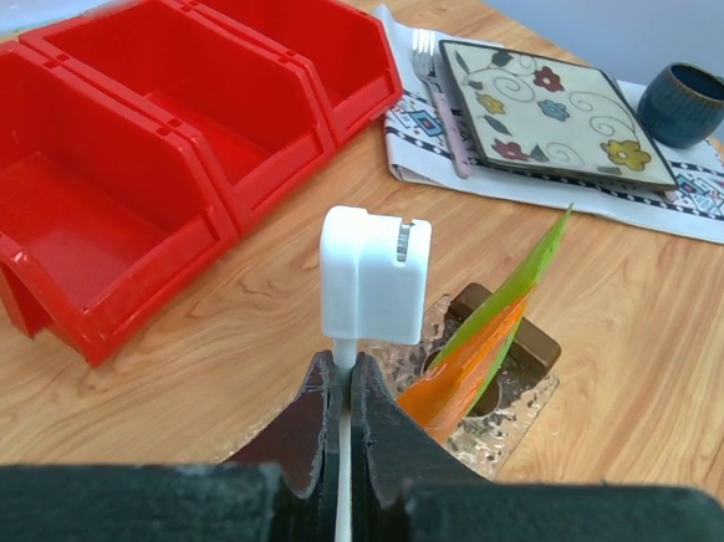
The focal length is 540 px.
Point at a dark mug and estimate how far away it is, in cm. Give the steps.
Position in the image: (684, 102)
Endpoints: (653, 78), (715, 131)
Span in the image = √((715 − 653)² + (131 − 78)²) = 82 px
True span ≈ 8.7 cm
Depth = focal length × true span / span in the image = 540 × 8.7 / 82 = 57.3 cm
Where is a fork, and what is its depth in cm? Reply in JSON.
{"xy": [436, 75], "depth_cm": 56.8}
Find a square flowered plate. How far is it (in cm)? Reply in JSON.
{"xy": [547, 112], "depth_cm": 56.2}
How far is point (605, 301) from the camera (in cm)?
42.5
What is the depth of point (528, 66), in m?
0.606
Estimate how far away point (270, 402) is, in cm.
30.9
